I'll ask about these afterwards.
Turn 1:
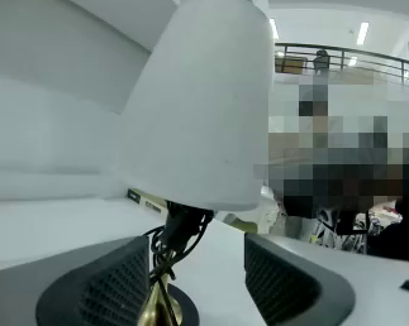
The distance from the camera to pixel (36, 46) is 29.6 cm.
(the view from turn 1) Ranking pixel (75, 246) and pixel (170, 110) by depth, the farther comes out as pixel (75, 246).
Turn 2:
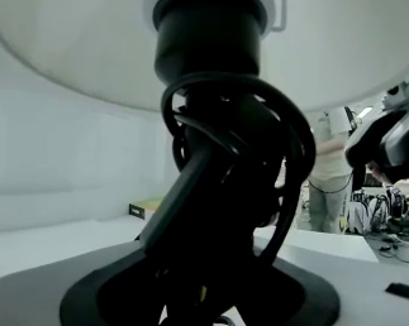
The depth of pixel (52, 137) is 33.9 cm.
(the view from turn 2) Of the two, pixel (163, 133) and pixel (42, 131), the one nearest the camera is pixel (42, 131).
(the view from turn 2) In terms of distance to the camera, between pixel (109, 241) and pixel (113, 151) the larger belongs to pixel (113, 151).
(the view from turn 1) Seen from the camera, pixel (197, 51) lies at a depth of 12.1 cm.
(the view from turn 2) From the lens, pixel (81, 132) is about 40.0 cm away.
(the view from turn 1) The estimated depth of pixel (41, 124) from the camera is 36.3 cm.
